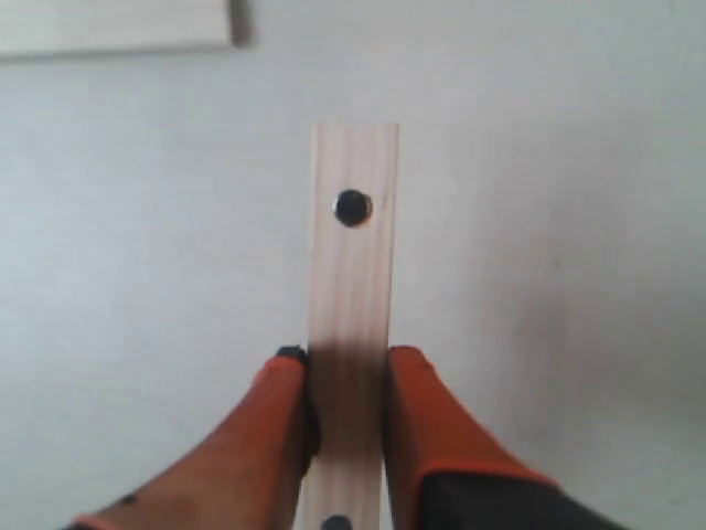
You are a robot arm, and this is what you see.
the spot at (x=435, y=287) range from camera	6.9 in.
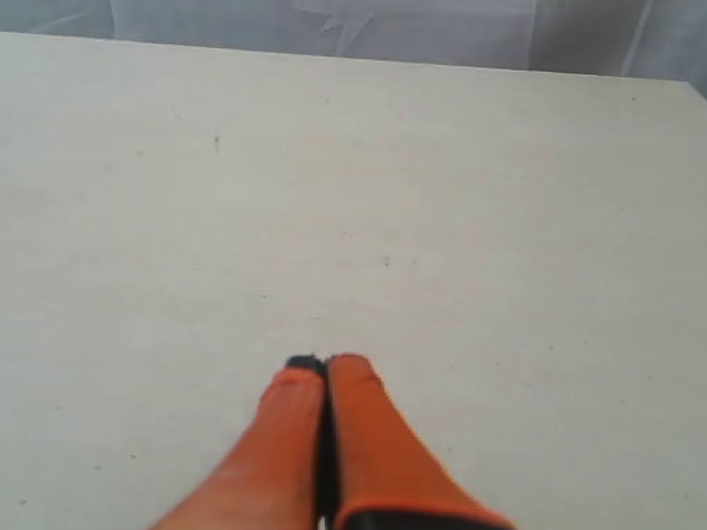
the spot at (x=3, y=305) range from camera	14.2 in.
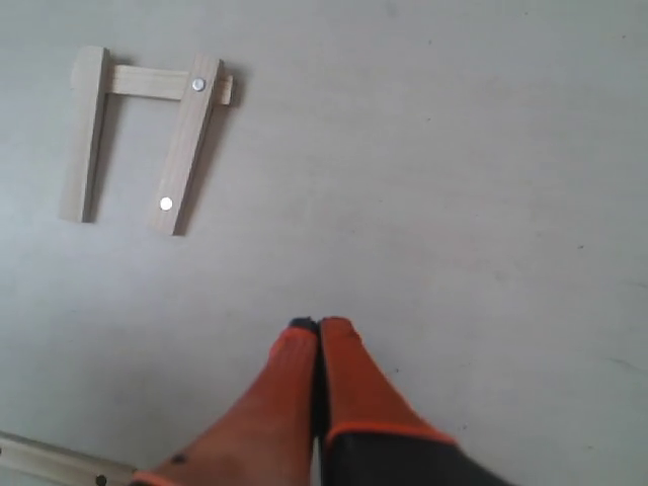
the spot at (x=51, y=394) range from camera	12.4 in.
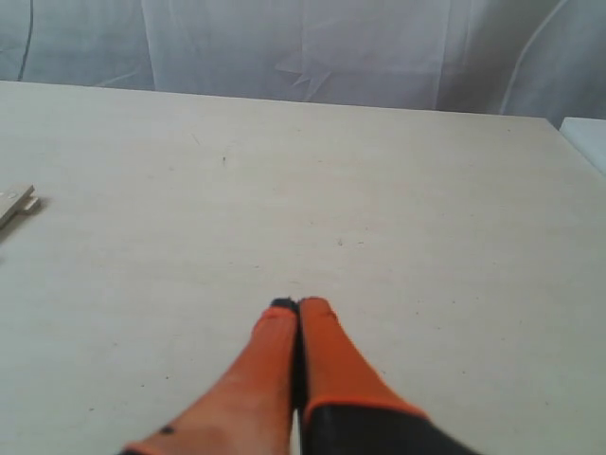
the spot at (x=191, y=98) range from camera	26.0 in.
